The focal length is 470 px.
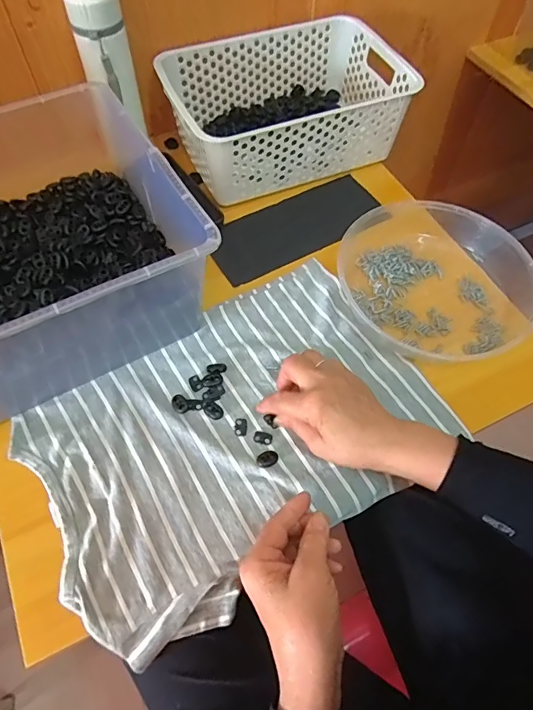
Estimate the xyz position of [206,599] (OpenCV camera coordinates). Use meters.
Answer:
(-0.053, 0.219, 0.417)

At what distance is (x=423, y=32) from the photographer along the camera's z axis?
808 mm

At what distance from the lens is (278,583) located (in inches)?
12.96

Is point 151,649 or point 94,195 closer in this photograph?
point 151,649

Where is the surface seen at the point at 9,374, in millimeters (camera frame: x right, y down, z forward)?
(-265, 20, 479)

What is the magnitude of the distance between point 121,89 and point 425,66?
1.968 feet

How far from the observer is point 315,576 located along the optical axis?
1.075ft

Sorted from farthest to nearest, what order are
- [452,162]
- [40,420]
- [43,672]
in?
1. [452,162]
2. [43,672]
3. [40,420]

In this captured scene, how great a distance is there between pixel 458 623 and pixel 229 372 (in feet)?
1.057

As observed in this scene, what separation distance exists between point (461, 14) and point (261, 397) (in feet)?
2.663

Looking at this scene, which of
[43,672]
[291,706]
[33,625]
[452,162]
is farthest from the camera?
[452,162]

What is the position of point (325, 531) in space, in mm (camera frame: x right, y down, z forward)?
(47, 141, 372)

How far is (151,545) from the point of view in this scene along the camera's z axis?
1.350ft

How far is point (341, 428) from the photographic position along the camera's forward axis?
1.309 feet

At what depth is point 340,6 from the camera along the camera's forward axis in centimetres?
69.6

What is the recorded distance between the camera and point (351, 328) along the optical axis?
53.0 centimetres

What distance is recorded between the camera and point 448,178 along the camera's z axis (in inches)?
44.14

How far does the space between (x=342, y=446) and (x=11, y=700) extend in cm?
78.1

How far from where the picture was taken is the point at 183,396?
483 millimetres

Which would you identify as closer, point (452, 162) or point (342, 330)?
point (342, 330)

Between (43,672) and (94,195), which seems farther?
(43,672)

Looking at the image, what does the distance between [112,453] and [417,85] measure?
0.584 meters

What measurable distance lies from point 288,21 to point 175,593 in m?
0.748
